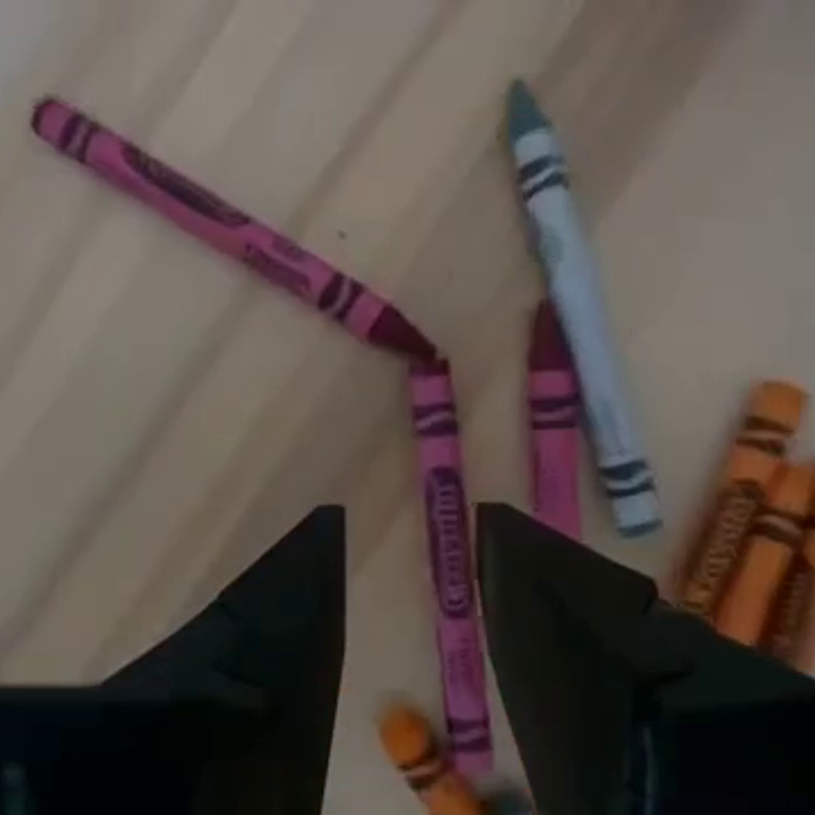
1. The pink crayon seen at (x=444, y=564) — depth? No need to be exact. Tell me briefly.
The depth is 14 cm.
2. Am I supposed to move up or down in my camera frame to point at the pink crayon seen at (x=444, y=564)? Tell me briefly.
Down, as the camera sees it.
